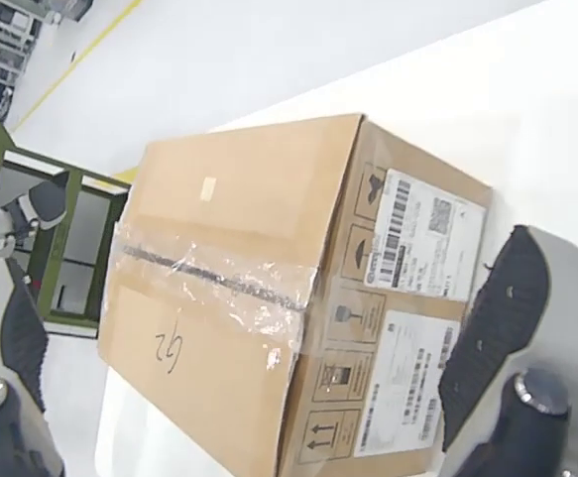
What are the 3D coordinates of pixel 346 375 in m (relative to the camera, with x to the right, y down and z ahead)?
(0.035, 0.086, 0.301)

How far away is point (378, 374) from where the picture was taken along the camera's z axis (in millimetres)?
318

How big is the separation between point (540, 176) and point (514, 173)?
0.02m

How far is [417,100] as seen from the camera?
1.532ft

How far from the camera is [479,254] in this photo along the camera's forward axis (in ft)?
1.28

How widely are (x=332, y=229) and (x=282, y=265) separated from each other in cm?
4.4

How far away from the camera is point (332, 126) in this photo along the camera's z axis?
30.6cm

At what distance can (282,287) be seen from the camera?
0.31 meters

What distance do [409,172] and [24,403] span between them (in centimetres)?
28.4

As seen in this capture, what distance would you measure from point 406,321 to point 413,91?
0.826ft

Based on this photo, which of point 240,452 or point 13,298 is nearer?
point 13,298

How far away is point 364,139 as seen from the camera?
0.966 ft

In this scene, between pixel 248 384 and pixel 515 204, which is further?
pixel 515 204

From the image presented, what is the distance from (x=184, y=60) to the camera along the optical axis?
2350 millimetres

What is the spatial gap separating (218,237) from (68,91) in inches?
165.18

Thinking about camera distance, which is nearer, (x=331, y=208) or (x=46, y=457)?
(x=46, y=457)

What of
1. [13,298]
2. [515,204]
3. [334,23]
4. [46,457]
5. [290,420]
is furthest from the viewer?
[334,23]

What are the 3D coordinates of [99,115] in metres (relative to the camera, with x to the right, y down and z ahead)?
(-1.321, -0.849, 3.179)

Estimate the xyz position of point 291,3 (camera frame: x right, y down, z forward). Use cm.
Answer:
(0.3, -89.8, 177.9)

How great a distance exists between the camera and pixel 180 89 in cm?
230.6

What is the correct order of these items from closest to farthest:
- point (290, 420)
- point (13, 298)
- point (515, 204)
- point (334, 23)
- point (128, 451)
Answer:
point (13, 298), point (290, 420), point (515, 204), point (128, 451), point (334, 23)

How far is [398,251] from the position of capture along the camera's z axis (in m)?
0.32

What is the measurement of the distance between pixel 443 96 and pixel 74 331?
186.3 cm
